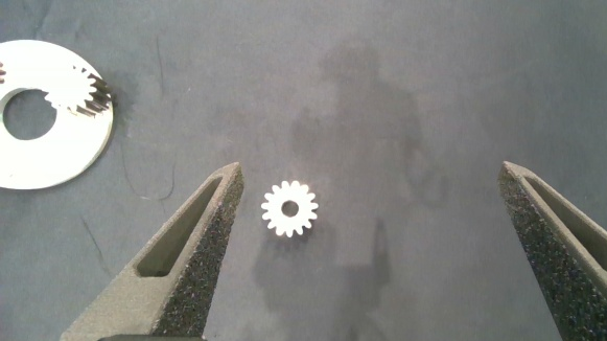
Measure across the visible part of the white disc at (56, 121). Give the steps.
Physical size ~ 12.9 cm
Edge pixels: (56, 45), (56, 184)
Size in pixels = 184 - 45 = 139 px
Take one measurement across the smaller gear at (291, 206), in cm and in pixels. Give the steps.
Physical size ~ 4.8 cm
Edge pixels: (267, 227), (309, 191)
Size in pixels = sqrt((309 - 267)**2 + (227 - 191)**2) = 55 px
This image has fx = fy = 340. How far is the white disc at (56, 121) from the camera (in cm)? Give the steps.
Depth = focal length * physical size / size in pixels = 340 * 12.9 / 139 = 31.6 cm
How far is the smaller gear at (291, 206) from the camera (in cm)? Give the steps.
Depth = focal length * physical size / size in pixels = 340 * 4.8 / 55 = 29.7 cm
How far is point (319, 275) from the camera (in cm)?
33.4
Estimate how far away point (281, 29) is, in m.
0.35
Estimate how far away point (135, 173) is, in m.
0.32
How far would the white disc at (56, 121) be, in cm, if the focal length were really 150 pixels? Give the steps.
Depth = focal length * physical size / size in pixels = 150 * 12.9 / 139 = 13.9 cm
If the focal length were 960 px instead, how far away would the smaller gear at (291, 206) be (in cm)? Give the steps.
Depth = focal length * physical size / size in pixels = 960 * 4.8 / 55 = 83.8 cm
